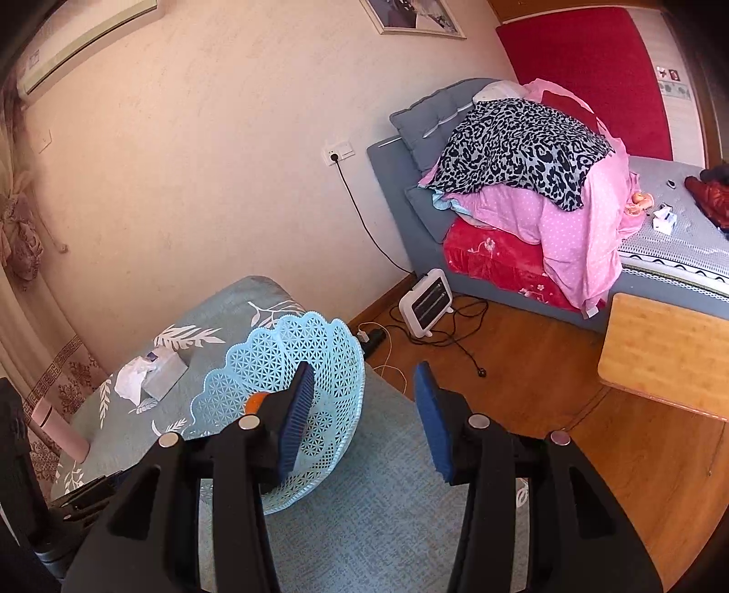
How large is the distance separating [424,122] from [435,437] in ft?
5.04

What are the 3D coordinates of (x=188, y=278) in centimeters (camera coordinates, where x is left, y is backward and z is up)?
(74.6, -104.8, 8.9)

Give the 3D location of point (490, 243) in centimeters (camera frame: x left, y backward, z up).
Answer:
(-57.7, -114.3, 24.9)

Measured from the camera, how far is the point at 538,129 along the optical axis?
2.651ft

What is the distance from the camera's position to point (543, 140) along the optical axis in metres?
0.75

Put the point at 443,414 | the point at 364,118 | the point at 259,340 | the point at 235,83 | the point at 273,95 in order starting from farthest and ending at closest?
the point at 364,118 > the point at 273,95 > the point at 235,83 > the point at 259,340 > the point at 443,414

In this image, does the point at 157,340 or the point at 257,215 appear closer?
the point at 157,340

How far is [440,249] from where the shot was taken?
142.9 centimetres

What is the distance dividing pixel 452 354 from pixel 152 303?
1345 mm

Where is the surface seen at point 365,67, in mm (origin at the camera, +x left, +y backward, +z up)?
(-24, -1223, 1354)

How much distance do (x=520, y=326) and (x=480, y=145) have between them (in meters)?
0.87

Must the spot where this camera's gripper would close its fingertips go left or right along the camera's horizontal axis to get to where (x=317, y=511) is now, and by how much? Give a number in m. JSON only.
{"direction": "left", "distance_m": 0.036}

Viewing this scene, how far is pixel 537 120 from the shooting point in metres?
0.86

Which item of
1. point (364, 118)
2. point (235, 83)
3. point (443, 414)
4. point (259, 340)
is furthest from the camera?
point (364, 118)

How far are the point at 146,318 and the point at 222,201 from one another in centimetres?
61.8

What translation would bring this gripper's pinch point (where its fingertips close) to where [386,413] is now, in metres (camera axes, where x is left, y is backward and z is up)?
(-0.021, -0.100, -0.062)

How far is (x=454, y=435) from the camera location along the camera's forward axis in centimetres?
7.3

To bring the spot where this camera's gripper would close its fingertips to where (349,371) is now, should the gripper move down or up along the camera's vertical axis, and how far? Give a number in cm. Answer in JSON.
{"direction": "down", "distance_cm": 2.8}

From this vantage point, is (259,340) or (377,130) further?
(377,130)

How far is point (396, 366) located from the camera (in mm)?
1264

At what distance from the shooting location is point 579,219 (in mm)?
720

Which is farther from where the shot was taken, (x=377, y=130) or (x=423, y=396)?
(x=377, y=130)

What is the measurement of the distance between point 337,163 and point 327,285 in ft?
2.07

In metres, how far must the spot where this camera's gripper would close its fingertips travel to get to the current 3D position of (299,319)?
0.18

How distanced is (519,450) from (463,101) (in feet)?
6.32

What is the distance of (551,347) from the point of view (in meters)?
0.96

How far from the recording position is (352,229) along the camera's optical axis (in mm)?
1445
